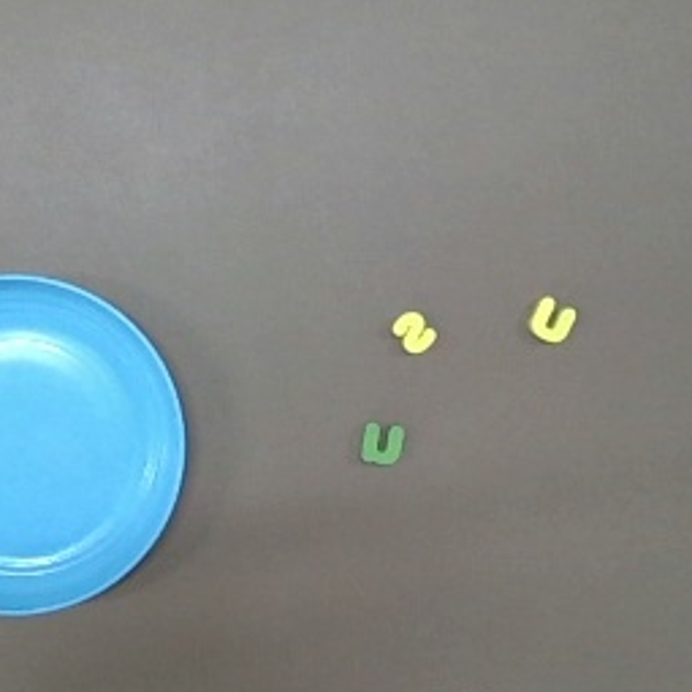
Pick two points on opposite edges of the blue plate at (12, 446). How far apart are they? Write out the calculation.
True size ≈ 19.9 cm
Opposite edges: (13, 275), (13, 614)
Apparent size = 614 − 275 = 339 px
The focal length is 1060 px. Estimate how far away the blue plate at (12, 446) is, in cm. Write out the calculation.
Distance from the camera = focal length × true size / apparent size = 1060 × 19.9 / 339 = 62.2 cm
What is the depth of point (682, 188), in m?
0.631
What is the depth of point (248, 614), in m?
0.639
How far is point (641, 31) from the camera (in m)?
0.626
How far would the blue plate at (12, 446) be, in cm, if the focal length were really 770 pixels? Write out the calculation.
Distance from the camera = focal length × true size / apparent size = 770 × 19.9 / 339 = 45.2 cm
